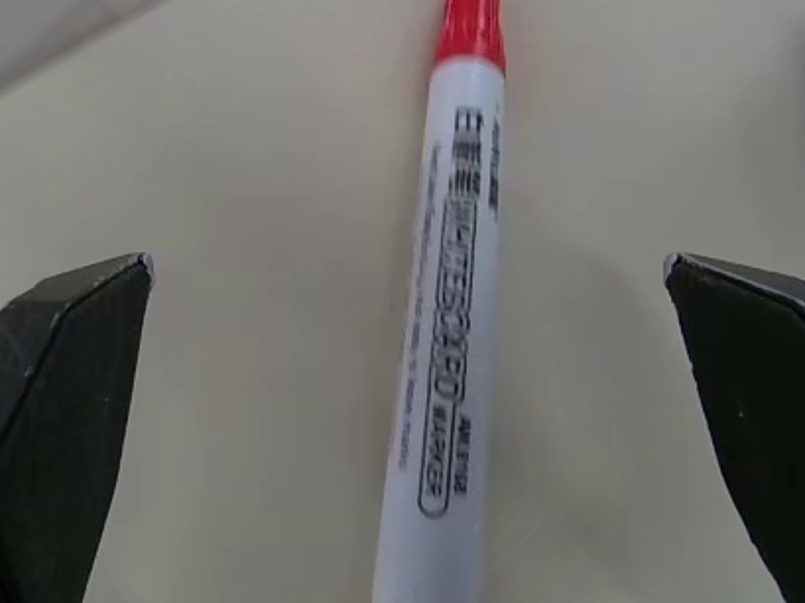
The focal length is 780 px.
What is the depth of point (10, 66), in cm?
15.8
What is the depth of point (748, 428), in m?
0.08
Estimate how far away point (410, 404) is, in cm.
11.3
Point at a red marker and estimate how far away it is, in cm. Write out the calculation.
Pixel: (451, 322)
Opposite edges: (409, 311), (495, 317)
Span in pixels = sqrt((495 - 409)^2 + (317 - 311)^2) = 86 px
True span: about 1.3 cm
Distance from the camera = focal length * true span / span in pixels = 780 * 1.3 / 86 = 11.8 cm
